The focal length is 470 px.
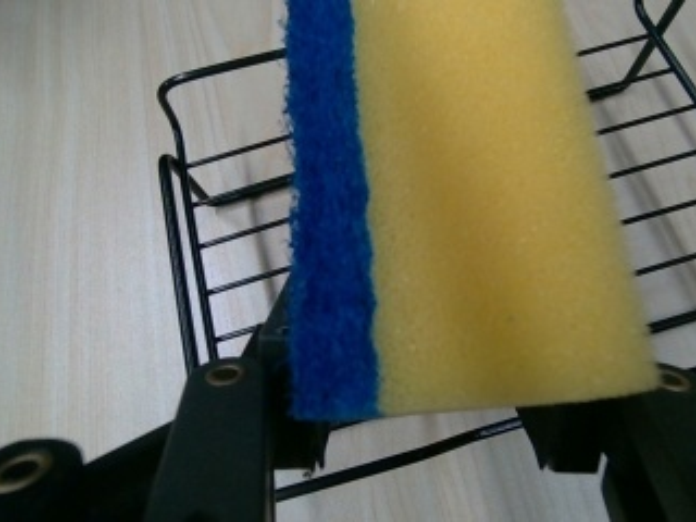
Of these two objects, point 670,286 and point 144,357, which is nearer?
point 670,286

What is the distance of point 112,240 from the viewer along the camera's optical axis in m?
0.221

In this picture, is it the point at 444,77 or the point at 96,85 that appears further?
the point at 96,85

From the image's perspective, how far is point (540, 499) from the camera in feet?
0.531

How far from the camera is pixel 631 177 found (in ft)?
0.644

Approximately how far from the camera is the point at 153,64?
254 mm

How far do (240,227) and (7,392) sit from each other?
0.118 metres

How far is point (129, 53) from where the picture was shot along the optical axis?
0.850 feet

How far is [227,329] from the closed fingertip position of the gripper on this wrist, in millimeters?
110

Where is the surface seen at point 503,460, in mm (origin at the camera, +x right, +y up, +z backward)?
(56, -72, -168)

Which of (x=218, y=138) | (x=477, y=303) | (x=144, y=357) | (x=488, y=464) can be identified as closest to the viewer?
(x=477, y=303)

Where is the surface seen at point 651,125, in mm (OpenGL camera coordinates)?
(135, 61, -203)

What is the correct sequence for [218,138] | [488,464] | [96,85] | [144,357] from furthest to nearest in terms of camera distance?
[96,85]
[218,138]
[144,357]
[488,464]

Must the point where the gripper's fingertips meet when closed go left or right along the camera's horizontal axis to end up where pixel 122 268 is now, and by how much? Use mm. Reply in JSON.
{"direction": "left", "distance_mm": 114}

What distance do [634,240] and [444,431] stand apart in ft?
0.359

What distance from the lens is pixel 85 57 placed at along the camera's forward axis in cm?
26.2

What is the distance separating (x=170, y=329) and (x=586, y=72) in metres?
0.220

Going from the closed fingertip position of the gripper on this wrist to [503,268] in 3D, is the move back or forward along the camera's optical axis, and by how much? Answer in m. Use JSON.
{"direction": "back", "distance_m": 0.054}

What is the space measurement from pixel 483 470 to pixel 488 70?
0.150 m

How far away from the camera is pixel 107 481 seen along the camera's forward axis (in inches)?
2.58

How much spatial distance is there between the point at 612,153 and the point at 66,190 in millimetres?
254

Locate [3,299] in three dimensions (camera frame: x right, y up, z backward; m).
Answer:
(-0.154, -0.017, -0.219)

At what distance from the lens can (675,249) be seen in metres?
0.183

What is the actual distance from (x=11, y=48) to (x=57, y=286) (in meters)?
0.153

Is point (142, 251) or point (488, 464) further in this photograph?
point (142, 251)

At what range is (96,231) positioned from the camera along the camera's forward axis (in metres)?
0.224

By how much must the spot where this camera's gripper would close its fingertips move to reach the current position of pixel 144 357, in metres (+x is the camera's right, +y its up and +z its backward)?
(-0.098, -0.034, -0.088)
